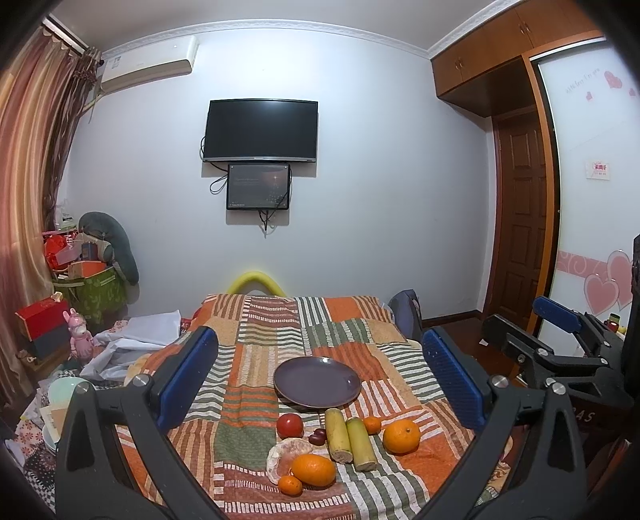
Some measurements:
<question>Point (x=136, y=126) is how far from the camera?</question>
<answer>1204 mm.</answer>
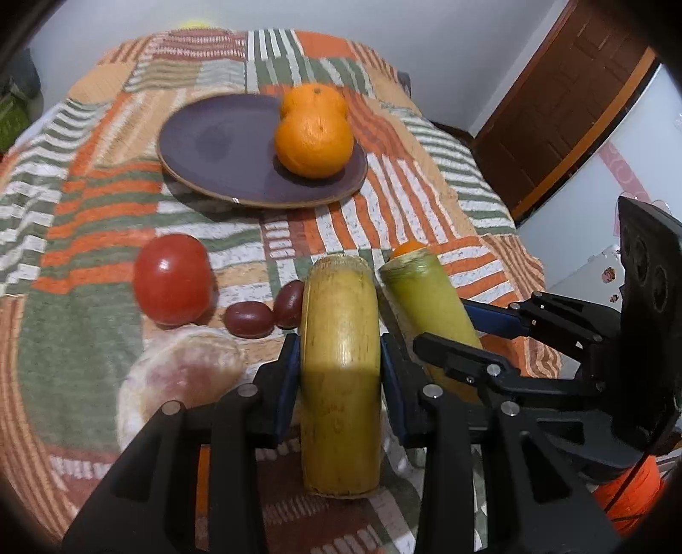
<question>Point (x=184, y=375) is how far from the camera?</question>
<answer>101 mm.</answer>
